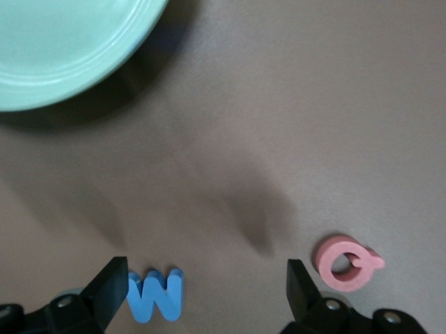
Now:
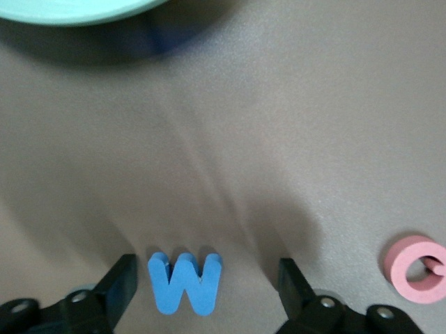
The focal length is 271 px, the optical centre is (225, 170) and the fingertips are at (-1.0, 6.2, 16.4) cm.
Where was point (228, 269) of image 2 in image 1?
[189, 280]
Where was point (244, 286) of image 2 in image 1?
[205, 292]
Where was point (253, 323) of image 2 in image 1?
[216, 324]
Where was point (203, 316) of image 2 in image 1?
[173, 321]
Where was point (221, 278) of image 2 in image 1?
[183, 289]
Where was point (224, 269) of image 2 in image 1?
[186, 280]
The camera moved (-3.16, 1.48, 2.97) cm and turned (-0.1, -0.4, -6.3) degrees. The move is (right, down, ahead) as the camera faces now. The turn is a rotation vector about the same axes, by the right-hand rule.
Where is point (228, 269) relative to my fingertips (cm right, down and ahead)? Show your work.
Same point in image 1: (189, 280)
Lens distortion: small
With the camera's turn undone = (189, 280) rotated by (0.1, 0.4, 6.3) degrees = (179, 275)
Parallax in x = 179 - 228 = -49 px
Pixels from centre = 179 - 225 = -46 px
Depth = (focal length · move right - pixels from centre · move ahead) / parallax = (271 · (-3.16) - (-46) · 2.97) / (-49) = (-856.36 - (-136.62)) / (-49) = -719.74 / (-49) = 14.7 cm
Right of the camera = (x - centre x) · depth / focal length = (228 - 225) · 14.7 / 271 = 0.2 cm
Down from the camera = (y - centre y) · depth / focal length = (269 - 170) · 14.7 / 271 = 5.4 cm
Offset = (right, down, depth) - fingertips = (0.2, 5.4, 14.7) - (-1.0, 6.2, 16.4) = (1.2, -0.8, -1.7) cm
Would closing now pinch that exact spot? yes
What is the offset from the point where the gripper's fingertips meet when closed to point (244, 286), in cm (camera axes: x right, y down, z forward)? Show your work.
Same point in image 1: (205, 292)
Lens distortion: small
With the camera's turn undone = (205, 292) rotated by (0.1, 0.4, 6.3) degrees = (194, 289)
Parallax in x = 194 - 244 = -50 px
Pixels from centre = 194 - 225 = -31 px
Depth = (focal length · move right - pixels from centre · move ahead) / parallax = (271 · (-3.16) - (-31) · 2.97) / (-50) = (-856.36 - (-92.07)) / (-50) = -764.29 / (-50) = 15.3 cm
Right of the camera = (x - centre x) · depth / focal length = (244 - 225) · 15.3 / 271 = 1.1 cm
Down from the camera = (y - centre y) · depth / focal length = (286 - 170) · 15.3 / 271 = 6.5 cm
Offset = (right, down, depth) - fingertips = (1.1, 6.5, 15.3) - (-1.0, 6.2, 16.4) = (2.1, 0.3, -1.1) cm
Would closing now pinch that exact spot? maybe
